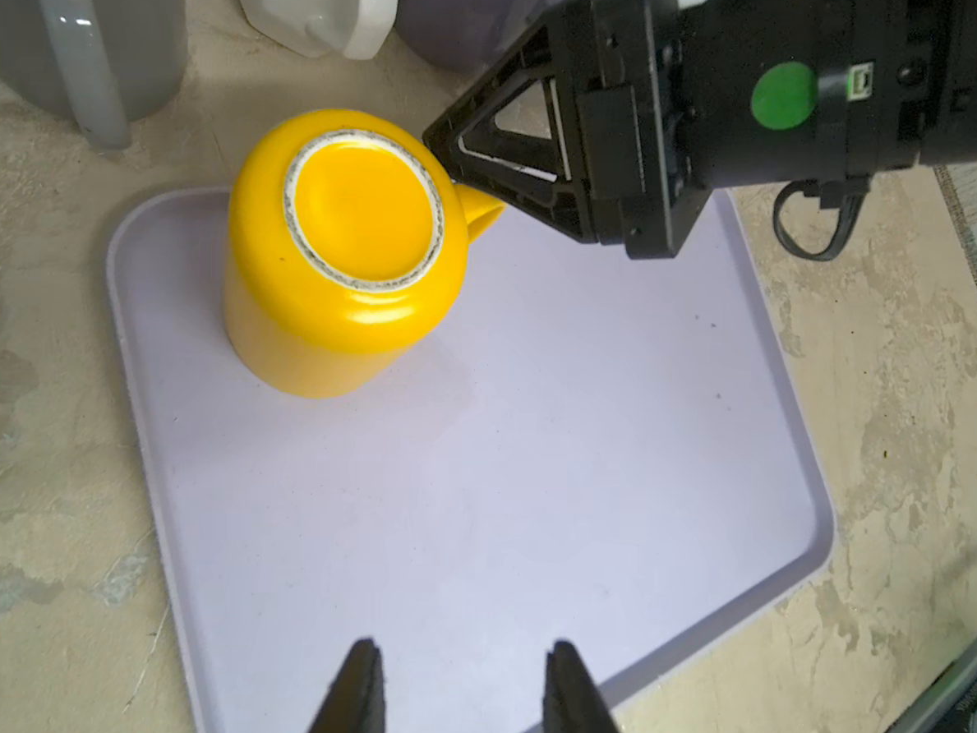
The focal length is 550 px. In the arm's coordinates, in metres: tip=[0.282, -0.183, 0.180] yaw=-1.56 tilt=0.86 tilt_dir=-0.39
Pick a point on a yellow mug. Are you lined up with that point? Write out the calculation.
Yellow mug: pixel (358, 226)
Where the gripper would land if it went straight down: (319, 599)
Offset right in the picture ≈ -0.014 m (measured in the arm's xy plane; from this camera angle, the point appears right of the landing spot)
Offset up in the picture ≈ 0.109 m
Picture right, in the arm's axes = (cos(yaw), sin(yaw)) = (cos(-1.56), sin(-1.56)) = (0.011, -1.000)
Picture up, in the arm's axes = (-sin(yaw), cos(yaw)) = (1.000, 0.011)
Move = offset right * picture right + offset up * picture up = -0.014 * (0.011, -1.000) + 0.109 * (1.000, 0.011) = (0.109, 0.015) m
New position = tip + move = (0.282, -0.183) + (0.109, 0.015) = (0.391, -0.168) m
Distance to move = sqrt(0.109^2 + 0.015^2) = 0.110 m
Lined up (within 0.02 m)? 0.110 >= 0.02, so no
